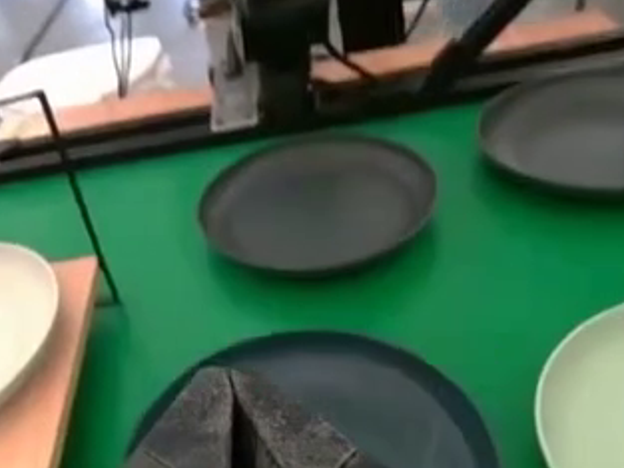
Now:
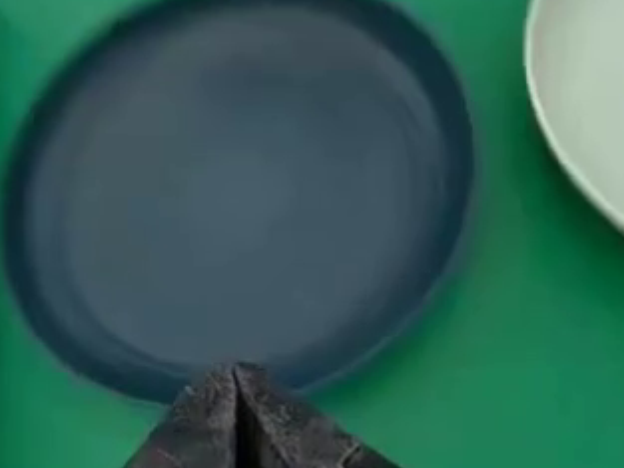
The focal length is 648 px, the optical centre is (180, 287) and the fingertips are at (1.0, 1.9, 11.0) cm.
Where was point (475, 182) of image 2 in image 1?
out of view
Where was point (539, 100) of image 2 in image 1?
[545, 439]
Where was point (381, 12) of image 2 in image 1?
[433, 375]
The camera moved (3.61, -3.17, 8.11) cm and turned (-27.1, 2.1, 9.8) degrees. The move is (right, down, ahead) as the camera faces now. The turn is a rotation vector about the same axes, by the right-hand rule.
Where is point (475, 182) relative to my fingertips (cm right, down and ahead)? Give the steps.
Match in image 1: out of view, so can't triangulate
Estimated depth ≈ 22.8 cm
Right of the camera = (x − centre x) × depth ÷ focal length = (475 − 180) × 22.8 ÷ 648 = 10.4 cm
Down from the camera = (y − centre y) × depth ÷ focal length = (182 − 287) × 22.8 ÷ 648 = -3.7 cm
From the fingertips = (right, down, depth) − fingertips = (10.4, -3.7, 22.8) − (1.0, 1.9, 11.0) = (9.4, -5.6, 11.8) cm
Between the fingers? no
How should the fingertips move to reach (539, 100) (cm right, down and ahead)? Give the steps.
Match in image 1: (545, 439)
Lens distortion: too large to triangulate
Estimated depth ≈ 22.9 cm
Right of the camera = (x − centre x) × depth ÷ focal length = (539 − 180) × 22.9 ÷ 648 = 12.7 cm
Down from the camera = (y − centre y) × depth ÷ focal length = (100 − 287) × 22.9 ÷ 648 = -6.6 cm
From the fingertips = (right, down, depth) − fingertips = (12.7, -6.6, 22.9) − (1.0, 1.9, 11.0) = (11.7, -8.5, 11.9) cm
Between the fingers? no
